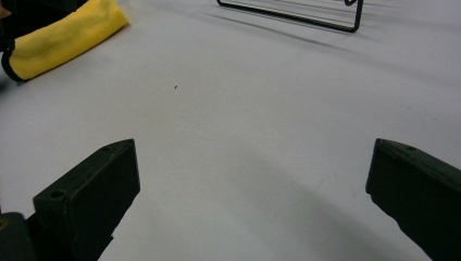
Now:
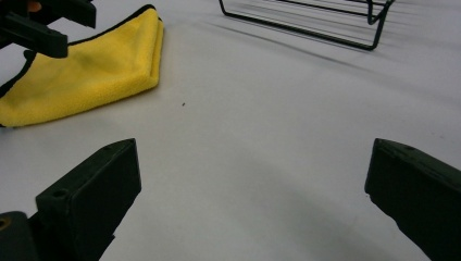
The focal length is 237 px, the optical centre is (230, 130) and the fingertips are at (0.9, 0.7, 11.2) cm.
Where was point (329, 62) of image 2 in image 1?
[313, 45]
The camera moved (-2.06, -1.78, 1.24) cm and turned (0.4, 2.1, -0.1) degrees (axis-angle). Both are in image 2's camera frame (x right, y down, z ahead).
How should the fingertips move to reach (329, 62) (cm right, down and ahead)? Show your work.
Match in image 1: (313, 45)
Lens distortion: small
Without the rotation = (313, 45) rotated by (-0.4, -2.1, 0.1) degrees = (303, 48)
Parallax in x = 303 − 329 = -26 px
Pixels from centre = 303 − 230 = 73 px
Depth = (focal length × move right − pixels from centre × move ahead) ÷ parallax = (237 × (-2.06) − 73 × 1.24) ÷ (-26) = (-488.22 − 90.52) ÷ (-26) = -578.74 ÷ (-26) = 22.3 cm
Right of the camera = (x − centre x) × depth ÷ focal length = (329 − 230) × 22.3 ÷ 237 = 9.3 cm
Down from the camera = (y − centre y) × depth ÷ focal length = (62 − 130) × 22.3 ÷ 237 = -6.4 cm
From the fingertips = (right, down, depth) − fingertips = (9.3, -6.4, 22.3) − (0.9, 0.7, 11.2) = (8.4, -7.1, 11.1) cm
Between the fingers? no
